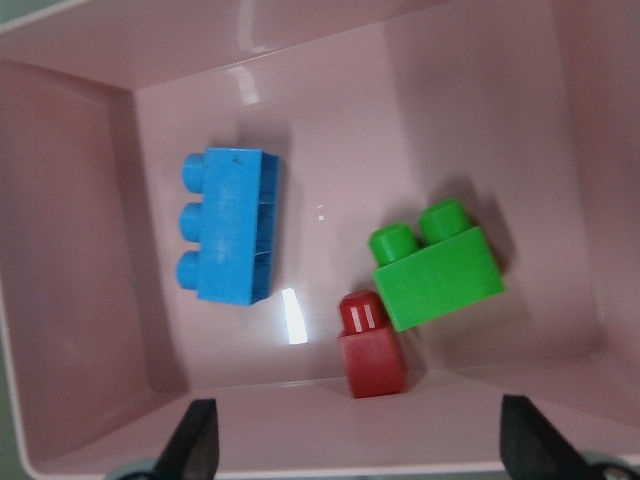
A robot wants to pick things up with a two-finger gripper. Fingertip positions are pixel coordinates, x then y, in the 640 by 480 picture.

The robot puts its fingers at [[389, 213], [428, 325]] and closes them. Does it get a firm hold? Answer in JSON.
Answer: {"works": true}

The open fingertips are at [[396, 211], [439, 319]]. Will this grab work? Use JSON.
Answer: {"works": true}

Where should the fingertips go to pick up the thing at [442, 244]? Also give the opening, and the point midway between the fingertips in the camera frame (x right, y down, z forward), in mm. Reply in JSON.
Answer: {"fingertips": [[366, 286], [500, 230]], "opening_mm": 87, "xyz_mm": [66, 12, 284]}

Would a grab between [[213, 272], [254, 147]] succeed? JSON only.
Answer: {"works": false, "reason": "finger_hits_object"}

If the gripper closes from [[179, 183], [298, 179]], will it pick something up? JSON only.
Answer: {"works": true}

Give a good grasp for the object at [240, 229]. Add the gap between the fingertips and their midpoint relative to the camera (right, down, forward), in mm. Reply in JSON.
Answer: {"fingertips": [[175, 215], [294, 226]], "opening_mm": 87, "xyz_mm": [-60, -13, 313]}

